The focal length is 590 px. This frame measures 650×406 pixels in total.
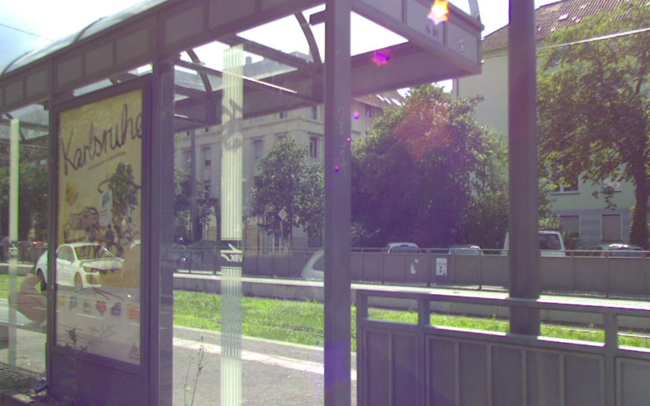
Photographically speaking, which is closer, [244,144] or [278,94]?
[244,144]

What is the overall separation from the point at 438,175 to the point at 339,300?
1450cm

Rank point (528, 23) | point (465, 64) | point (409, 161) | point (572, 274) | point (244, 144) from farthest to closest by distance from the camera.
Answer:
point (409, 161) > point (572, 274) > point (465, 64) > point (244, 144) > point (528, 23)

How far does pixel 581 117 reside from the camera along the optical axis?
23.4 meters

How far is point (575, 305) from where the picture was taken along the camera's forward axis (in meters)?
10.6

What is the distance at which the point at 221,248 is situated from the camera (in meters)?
3.08

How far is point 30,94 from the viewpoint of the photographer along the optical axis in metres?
4.64

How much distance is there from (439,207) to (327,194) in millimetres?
25639

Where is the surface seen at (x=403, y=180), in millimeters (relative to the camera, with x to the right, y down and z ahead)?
(3716, -1054, 28384)

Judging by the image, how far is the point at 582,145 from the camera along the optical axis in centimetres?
2203

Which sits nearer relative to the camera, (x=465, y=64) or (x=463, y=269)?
(x=465, y=64)

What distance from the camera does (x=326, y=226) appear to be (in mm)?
2631

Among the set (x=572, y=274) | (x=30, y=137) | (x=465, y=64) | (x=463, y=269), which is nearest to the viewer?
(x=465, y=64)

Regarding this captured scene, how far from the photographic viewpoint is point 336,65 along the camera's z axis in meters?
2.68

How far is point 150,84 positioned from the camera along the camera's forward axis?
141 inches

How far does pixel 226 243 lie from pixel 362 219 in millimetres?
29242

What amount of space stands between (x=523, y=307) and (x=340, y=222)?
9458 millimetres

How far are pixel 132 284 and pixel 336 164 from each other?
18454mm

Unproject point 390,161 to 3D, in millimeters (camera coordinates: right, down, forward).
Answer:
(3054, -1862, 27697)

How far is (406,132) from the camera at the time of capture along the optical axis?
28.8 metres

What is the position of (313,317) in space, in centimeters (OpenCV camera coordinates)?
(-21, 204, 1075)

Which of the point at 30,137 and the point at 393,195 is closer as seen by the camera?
the point at 30,137

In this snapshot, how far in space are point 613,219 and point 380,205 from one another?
1492 centimetres
